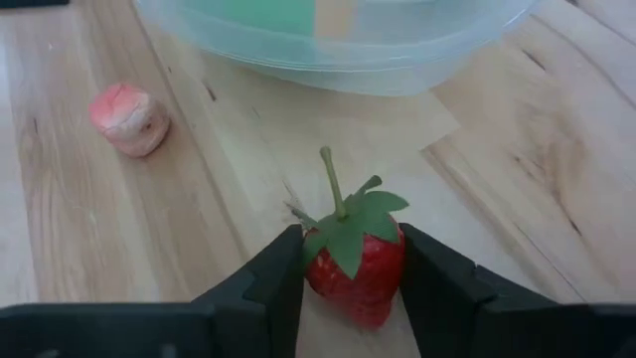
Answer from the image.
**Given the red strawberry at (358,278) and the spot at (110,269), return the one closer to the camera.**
the red strawberry at (358,278)

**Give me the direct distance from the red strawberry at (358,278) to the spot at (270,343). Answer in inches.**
about 1.3 inches

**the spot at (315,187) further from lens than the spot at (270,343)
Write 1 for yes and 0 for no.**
1

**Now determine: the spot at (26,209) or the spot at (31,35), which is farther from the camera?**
the spot at (31,35)

